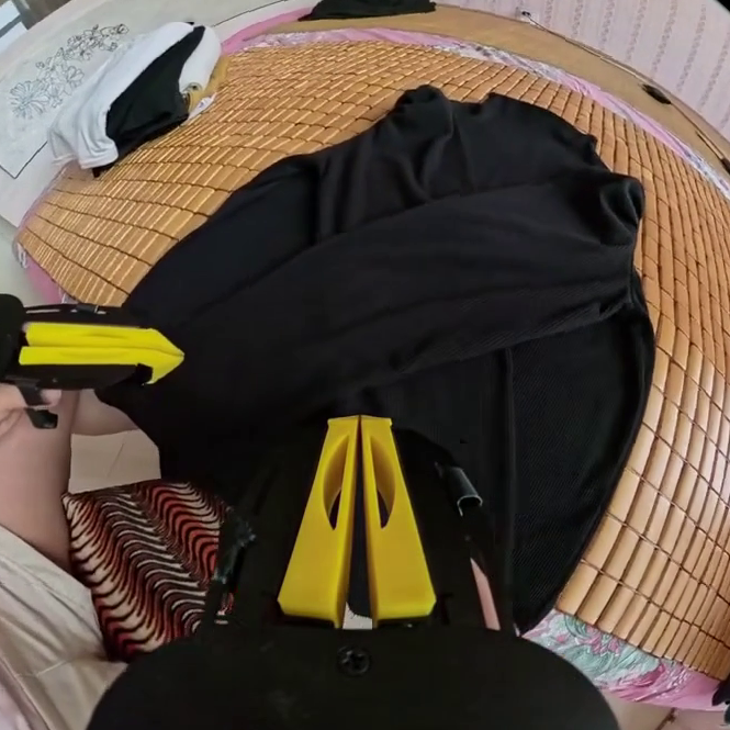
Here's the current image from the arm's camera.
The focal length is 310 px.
- In this picture, how far from the camera is the spot at pixel (x=566, y=270)?
1. 8.3 inches
2. 15.0 inches
- 1
- What's the z-distance of the spot at pixel (x=217, y=210) from the camera?
1. 11.1 inches
2. 21.2 inches
- 1
- Next, the distance between the spot at pixel (x=519, y=595) and the spot at pixel (x=566, y=270).
1. 14.6 inches
2. 6.1 inches
3. 9.5 inches
- 3
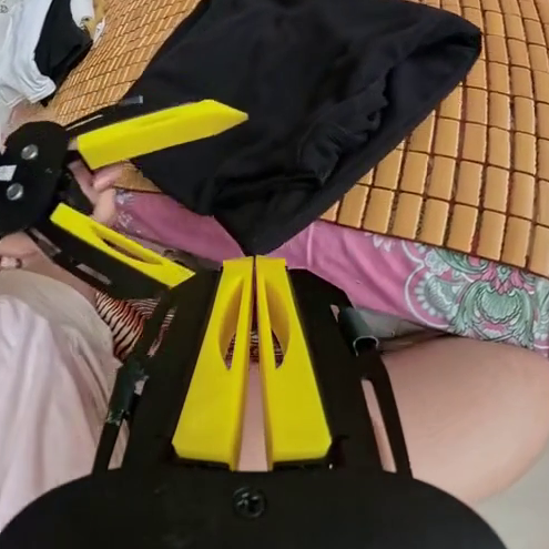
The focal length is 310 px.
- In this picture, how far from the camera is the spot at pixel (x=327, y=51)?
1. 10.8 inches
2. 5.9 inches
- 1
- What's the z-distance of the spot at pixel (x=373, y=28) from the camera?
1. 4.7 inches
2. 9.9 inches
3. 20.7 inches
- 2
- Next, the distance between the spot at pixel (x=16, y=53) and the spot at pixel (x=370, y=176).
1. 7.1 inches
2. 15.4 inches
3. 33.5 inches
4. 72.8 inches
- 3
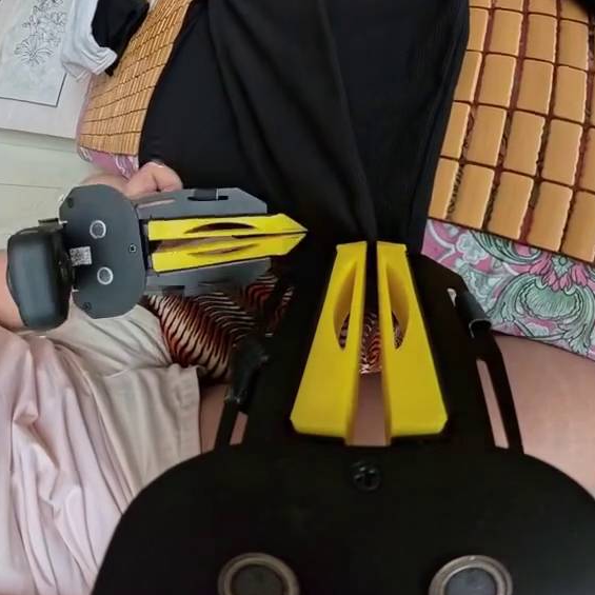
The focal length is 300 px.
- In this picture, how far from the camera is the spot at pixel (x=517, y=288)?
1. 1.3 inches
2. 2.8 inches
3. 12.8 inches
4. 5.9 inches
- 4
- What's the z-distance of the spot at pixel (x=529, y=87) from the camera?
1. 1.1 inches
2. 2.2 inches
3. 4.3 inches
- 3
- Next, the distance between the spot at pixel (x=529, y=87) and the spot at pixel (x=197, y=61).
1. 14.8 inches
2. 7.4 inches
- 1
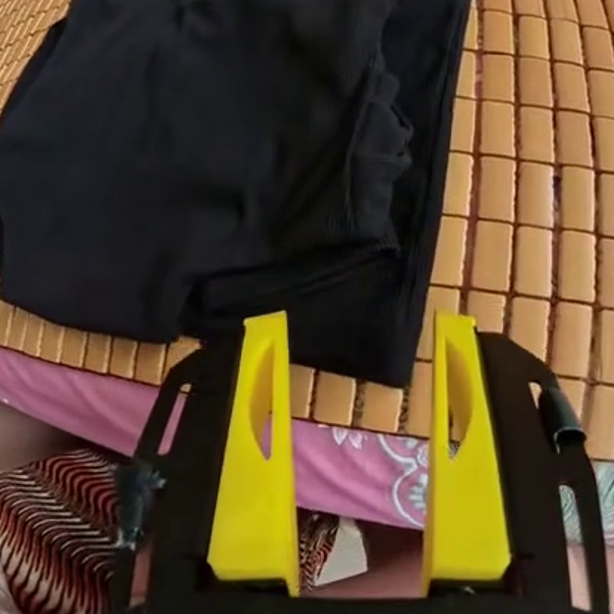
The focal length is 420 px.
- In this picture, how far from the camera is the spot at pixel (x=175, y=299)?
1. 9.1 inches
2. 4.6 inches
- 1
- What's the z-distance of the spot at pixel (x=144, y=298) from the camera?
1. 40.9 inches
2. 9.5 inches
3. 84.7 inches
4. 19.8 inches
- 2
- Next, the distance between the spot at pixel (x=105, y=308) and the spot at pixel (x=336, y=271).
1. 5.9 inches
2. 9.7 inches
3. 3.6 inches
4. 2.2 inches
- 1
